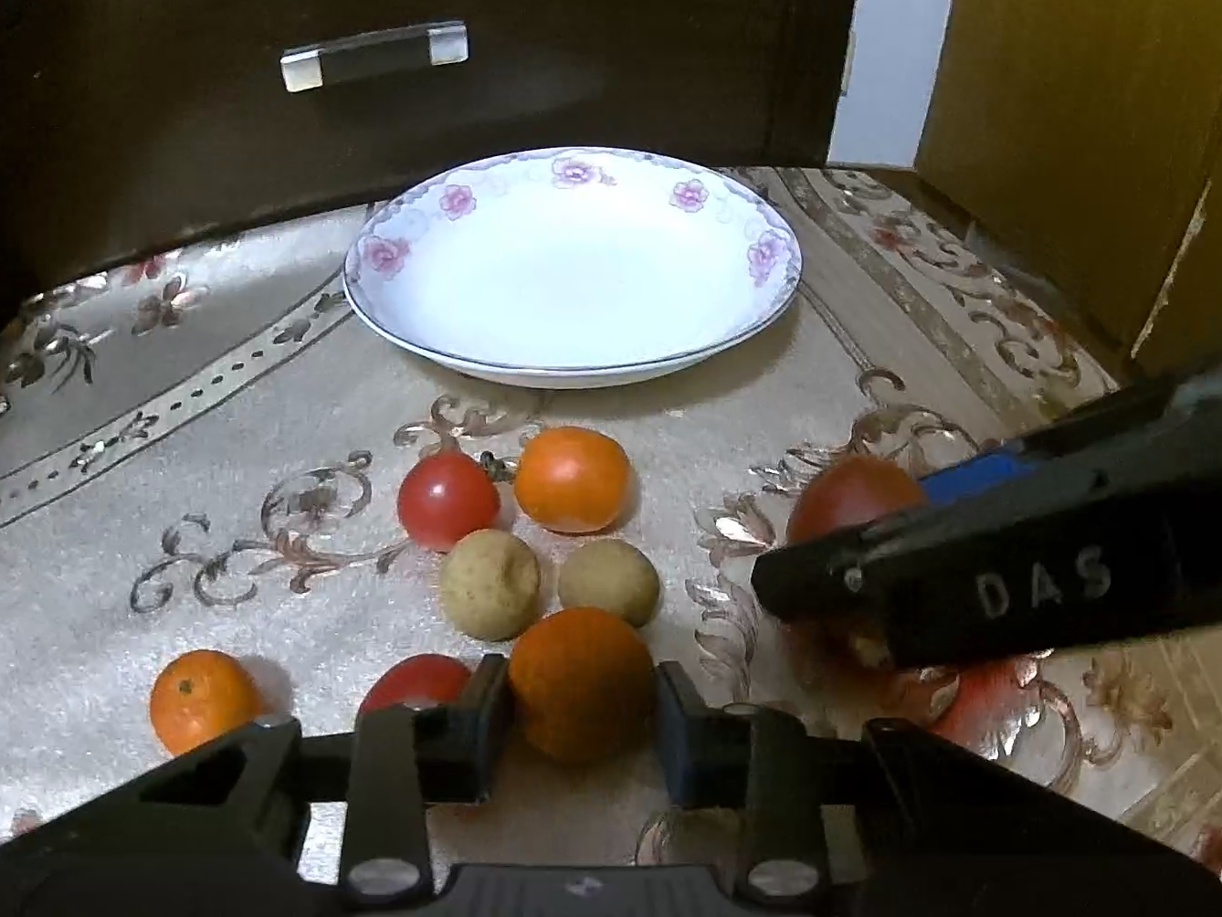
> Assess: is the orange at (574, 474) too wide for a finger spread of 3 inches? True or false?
False.
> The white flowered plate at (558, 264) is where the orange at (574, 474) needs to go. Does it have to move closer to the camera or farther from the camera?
Farther.
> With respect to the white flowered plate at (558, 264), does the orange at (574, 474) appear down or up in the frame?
Down.
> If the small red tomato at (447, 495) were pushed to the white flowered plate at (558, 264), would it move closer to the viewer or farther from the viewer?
Farther.
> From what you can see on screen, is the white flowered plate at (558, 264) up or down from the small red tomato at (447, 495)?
Up.
